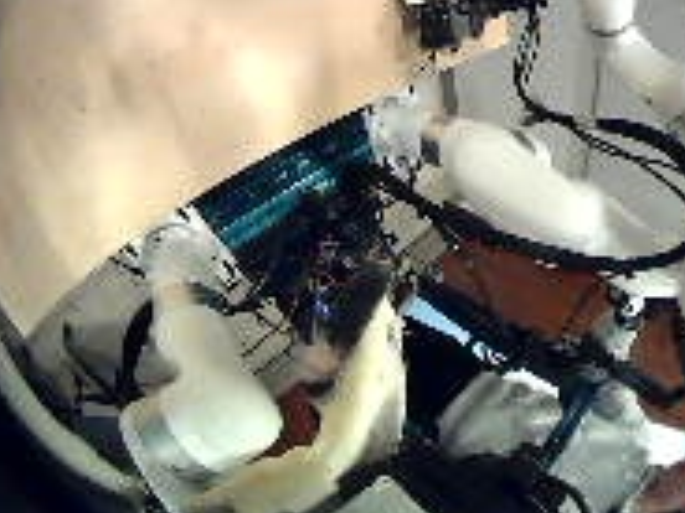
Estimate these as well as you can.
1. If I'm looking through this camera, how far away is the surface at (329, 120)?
The depth is 41.1 centimetres.
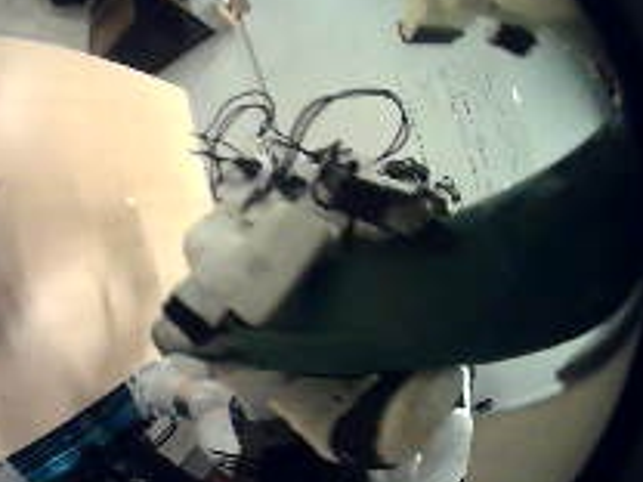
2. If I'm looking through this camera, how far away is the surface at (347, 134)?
The depth is 101.1 centimetres.
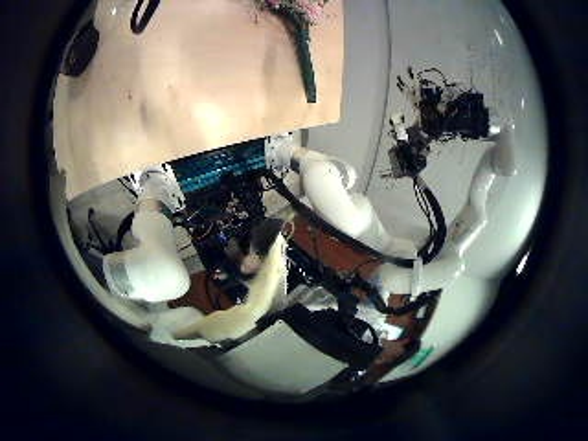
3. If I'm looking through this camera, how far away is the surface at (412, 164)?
The depth is 21.4 centimetres.
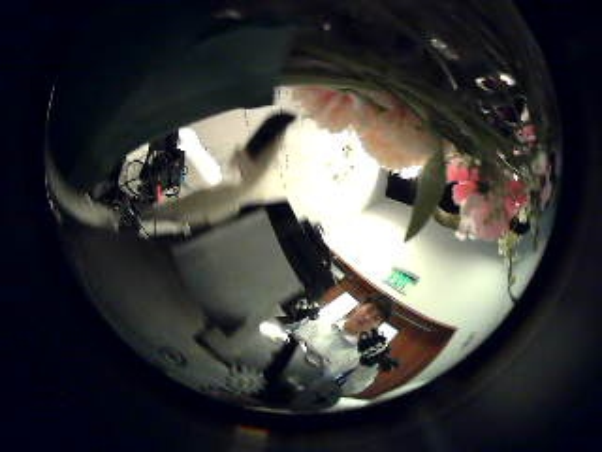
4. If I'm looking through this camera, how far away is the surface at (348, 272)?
The depth is 107.6 centimetres.
